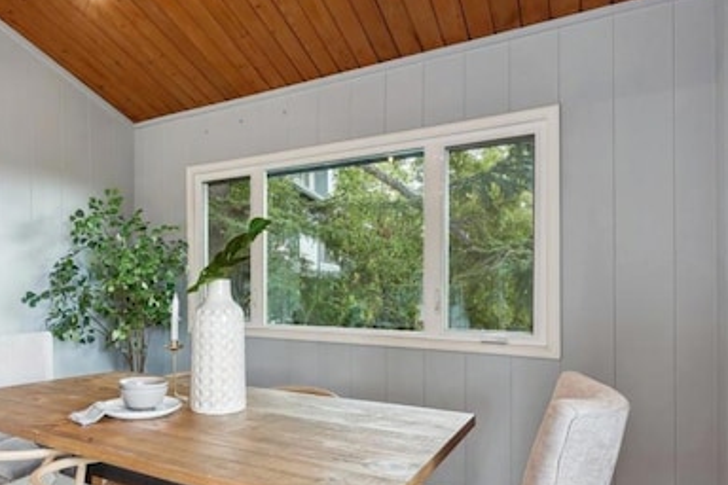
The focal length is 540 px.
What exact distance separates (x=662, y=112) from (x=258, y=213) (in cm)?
219

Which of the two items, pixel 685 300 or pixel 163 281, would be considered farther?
pixel 163 281

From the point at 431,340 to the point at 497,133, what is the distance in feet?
3.62

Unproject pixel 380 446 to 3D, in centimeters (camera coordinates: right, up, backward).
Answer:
(3, -52, -136)

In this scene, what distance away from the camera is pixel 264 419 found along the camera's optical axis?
1578 millimetres

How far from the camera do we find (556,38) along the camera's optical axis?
2806 mm

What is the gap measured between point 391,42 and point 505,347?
5.54 ft

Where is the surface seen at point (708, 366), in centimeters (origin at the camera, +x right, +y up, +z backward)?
(141, -53, -246)

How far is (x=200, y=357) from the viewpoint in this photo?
5.39ft

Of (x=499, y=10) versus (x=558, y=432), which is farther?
(x=499, y=10)

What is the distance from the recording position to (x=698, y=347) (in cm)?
248

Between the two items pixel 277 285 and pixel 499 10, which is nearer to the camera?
pixel 499 10

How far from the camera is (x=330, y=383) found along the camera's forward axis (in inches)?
125

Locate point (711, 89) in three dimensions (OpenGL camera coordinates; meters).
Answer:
(1.40, 0.61, -2.53)

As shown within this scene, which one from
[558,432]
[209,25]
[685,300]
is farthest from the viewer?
[209,25]

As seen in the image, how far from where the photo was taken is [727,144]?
2.32 metres

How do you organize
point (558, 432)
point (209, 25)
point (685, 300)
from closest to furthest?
point (558, 432)
point (685, 300)
point (209, 25)

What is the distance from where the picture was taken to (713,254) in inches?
97.3

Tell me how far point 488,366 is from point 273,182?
1.75 meters

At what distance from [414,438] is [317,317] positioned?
1.92 meters

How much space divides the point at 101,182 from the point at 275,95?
1.47 metres

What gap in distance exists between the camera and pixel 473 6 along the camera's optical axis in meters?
2.74

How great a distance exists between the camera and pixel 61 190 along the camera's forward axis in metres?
3.50
